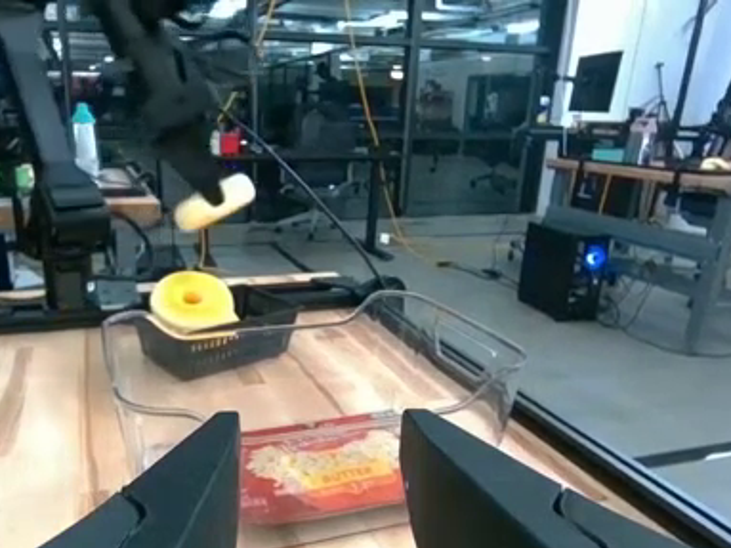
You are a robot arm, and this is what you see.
In the gripper's camera frame: up or down to point at the red snack packet located at [319, 466]? Reply in plain English.

Aiming the end effector at the red snack packet located at [319, 466] requires, in the camera image, a move down.

How far forward, along the gripper's axis, is the red snack packet located at [319, 466] from the tips of the jaws? Reply in plain English.

In the pointing direction, the distance still to close between the jaws and the red snack packet located at [319, 466] is 10.2 inches.

